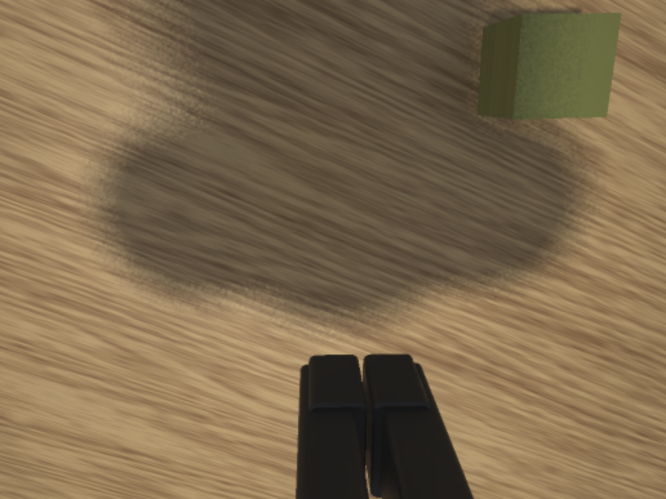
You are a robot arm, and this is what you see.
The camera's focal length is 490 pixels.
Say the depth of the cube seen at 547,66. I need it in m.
around 0.146 meters

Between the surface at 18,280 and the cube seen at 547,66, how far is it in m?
around 0.196 meters

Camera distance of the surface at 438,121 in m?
around 0.178 meters

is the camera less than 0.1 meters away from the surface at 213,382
no

